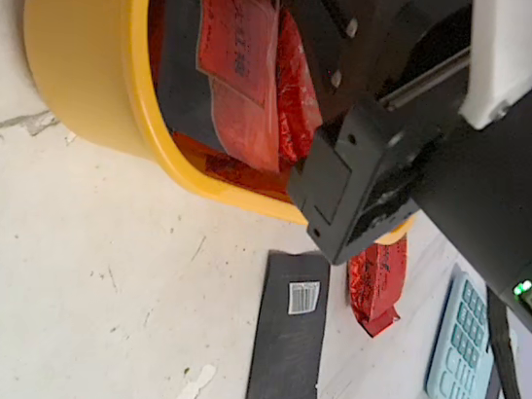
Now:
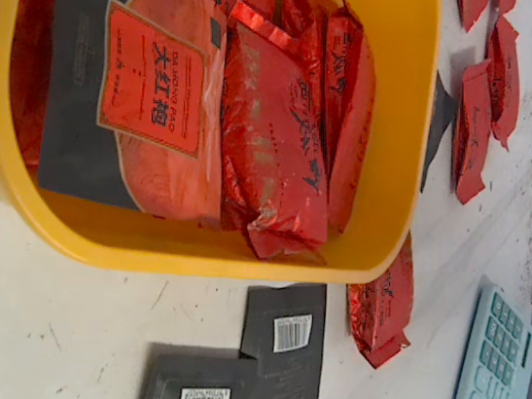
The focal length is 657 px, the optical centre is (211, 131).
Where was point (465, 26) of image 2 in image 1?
hidden
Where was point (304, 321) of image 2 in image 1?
[314, 288]
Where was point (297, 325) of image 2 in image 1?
[307, 290]
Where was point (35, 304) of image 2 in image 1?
[98, 244]
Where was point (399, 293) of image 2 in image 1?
[394, 268]
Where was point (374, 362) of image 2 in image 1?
[370, 332]
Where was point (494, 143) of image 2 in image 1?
hidden
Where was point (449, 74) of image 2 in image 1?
hidden
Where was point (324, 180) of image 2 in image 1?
hidden
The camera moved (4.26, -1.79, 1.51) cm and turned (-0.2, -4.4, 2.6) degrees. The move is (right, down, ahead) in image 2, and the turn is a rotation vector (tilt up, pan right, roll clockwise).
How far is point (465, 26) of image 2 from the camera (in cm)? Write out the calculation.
Match in image 1: hidden, so can't triangulate
Depth by eye ≈ 53.5 cm
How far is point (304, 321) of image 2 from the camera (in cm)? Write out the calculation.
Match in image 1: (314, 288)
Lens distortion: small, but non-square pixels can throw off triangulation
Depth by eye ≈ 37.6 cm
